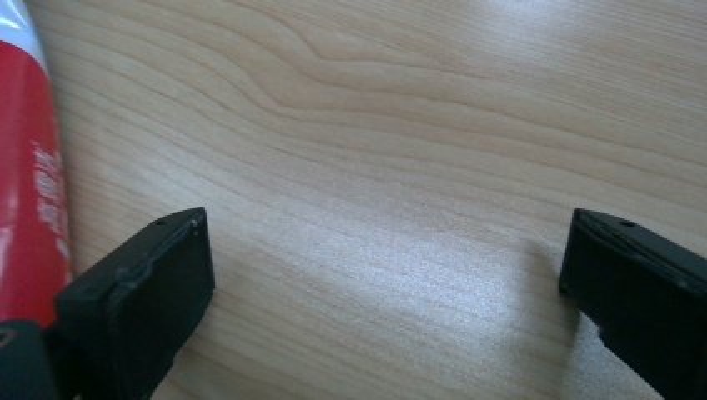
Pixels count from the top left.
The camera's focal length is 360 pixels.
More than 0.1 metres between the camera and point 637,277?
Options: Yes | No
No
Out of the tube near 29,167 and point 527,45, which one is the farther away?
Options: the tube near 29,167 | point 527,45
point 527,45
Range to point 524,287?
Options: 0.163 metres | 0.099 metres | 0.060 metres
0.099 metres
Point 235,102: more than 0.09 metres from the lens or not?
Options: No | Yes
Yes
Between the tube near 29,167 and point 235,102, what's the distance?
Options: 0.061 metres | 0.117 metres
0.061 metres
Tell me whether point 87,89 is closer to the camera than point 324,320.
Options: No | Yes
No
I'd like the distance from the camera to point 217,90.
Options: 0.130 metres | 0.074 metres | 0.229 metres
0.130 metres
